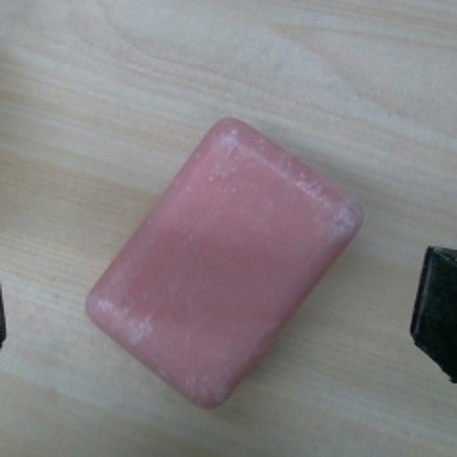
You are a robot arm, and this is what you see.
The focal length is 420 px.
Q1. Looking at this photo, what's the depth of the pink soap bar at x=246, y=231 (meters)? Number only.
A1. 0.12

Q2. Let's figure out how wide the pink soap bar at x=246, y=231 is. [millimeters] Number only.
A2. 49

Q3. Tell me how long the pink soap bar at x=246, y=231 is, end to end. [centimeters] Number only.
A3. 7

